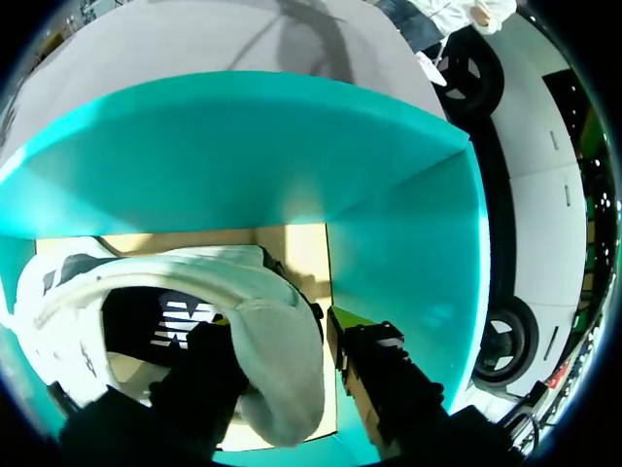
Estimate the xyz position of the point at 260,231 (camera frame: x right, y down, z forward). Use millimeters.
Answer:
(-35, -2, 162)

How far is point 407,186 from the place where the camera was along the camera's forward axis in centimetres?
8.5

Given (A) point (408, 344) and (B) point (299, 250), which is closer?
(A) point (408, 344)

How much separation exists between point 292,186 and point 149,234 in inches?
5.21

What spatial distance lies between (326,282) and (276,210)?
0.290ft

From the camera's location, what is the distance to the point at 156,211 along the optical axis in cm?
8.5

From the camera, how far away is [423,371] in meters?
0.073

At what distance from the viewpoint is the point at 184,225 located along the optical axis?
121 mm

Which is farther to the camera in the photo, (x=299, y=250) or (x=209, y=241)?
(x=299, y=250)

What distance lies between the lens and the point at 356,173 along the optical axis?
0.074 m

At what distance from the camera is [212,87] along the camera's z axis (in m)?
0.028

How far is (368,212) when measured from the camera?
0.119 metres

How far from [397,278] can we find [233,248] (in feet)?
0.365

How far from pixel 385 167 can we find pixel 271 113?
0.050 meters

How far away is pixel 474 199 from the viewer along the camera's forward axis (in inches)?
2.09

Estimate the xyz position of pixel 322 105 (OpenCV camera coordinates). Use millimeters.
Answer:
(4, -26, 36)

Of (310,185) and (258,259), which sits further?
(258,259)
